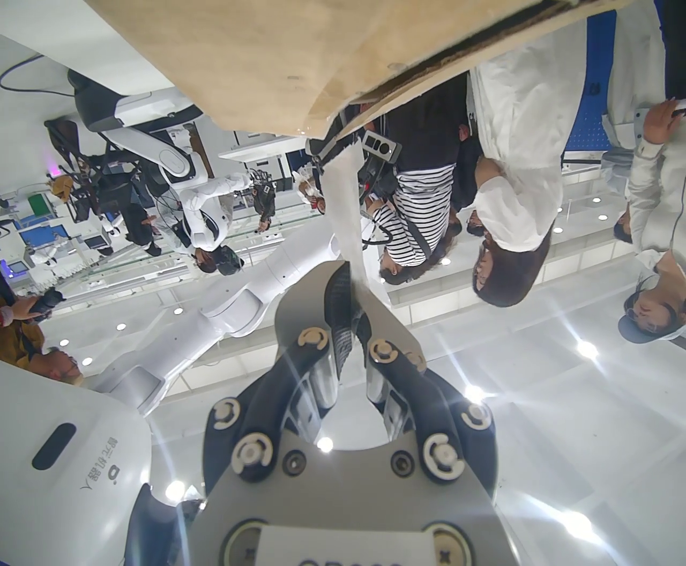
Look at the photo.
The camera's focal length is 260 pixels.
### how far between the box at <257, 59> and the spot at <271, 394>
Answer in a sentence.
The vector from the box at <257, 59> to the spot at <271, 394> has a length of 0.140 metres.

### Is the spot at <596, 94> or the spot at <226, 484> the nearer one? Answer in a sentence.
Looking at the spot at <596, 94> and the spot at <226, 484>, what sits nearer the lens is the spot at <226, 484>.

### What's the z-distance of the spot at <176, 161> from the camera? Answer in a sentence.
From where the picture was taken, the spot at <176, 161> is about 1.572 metres away.

### Distance from the spot at <423, 421> to the spot at <126, 116>? Answer in a sentence.
The 3D distance between the spot at <126, 116> and the spot at <423, 421> comes to 2.023 metres.

